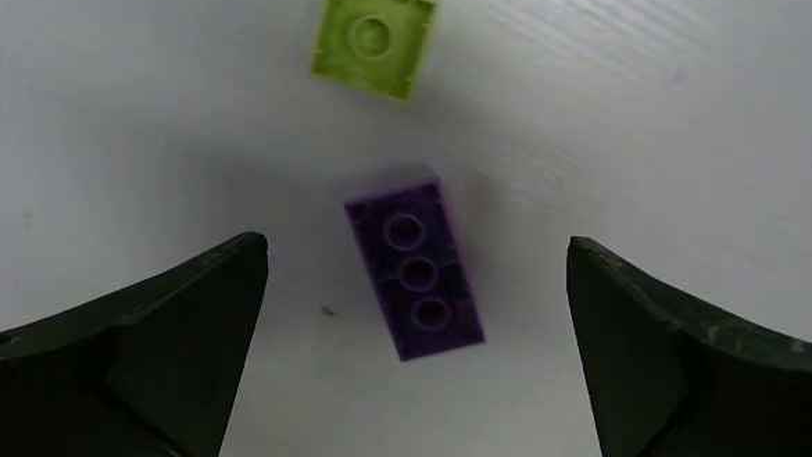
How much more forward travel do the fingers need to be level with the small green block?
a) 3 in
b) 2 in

a

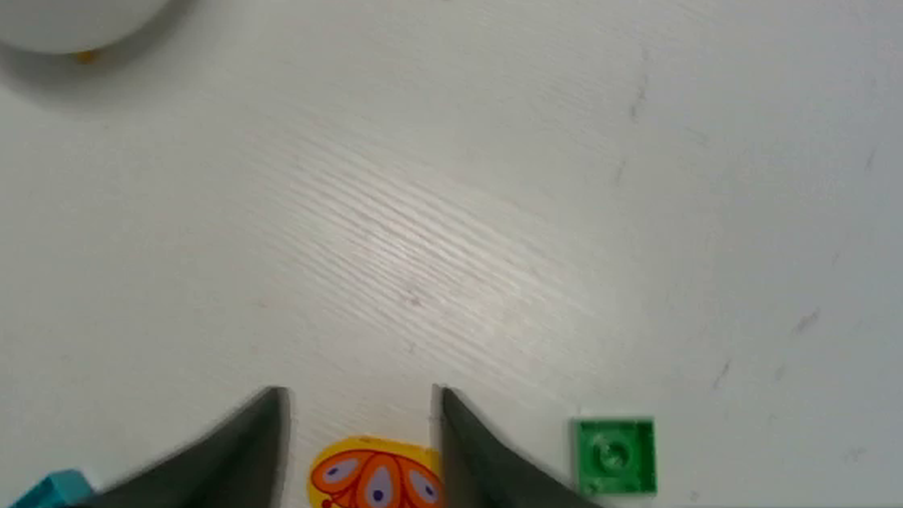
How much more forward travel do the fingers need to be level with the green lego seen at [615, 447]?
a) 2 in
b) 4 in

a

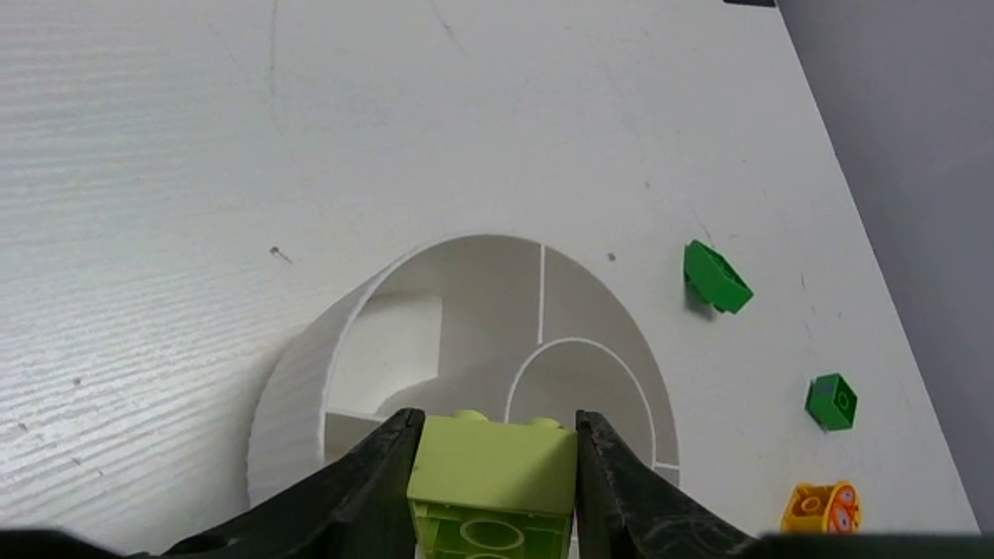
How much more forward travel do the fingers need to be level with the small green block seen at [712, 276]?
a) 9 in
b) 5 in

a

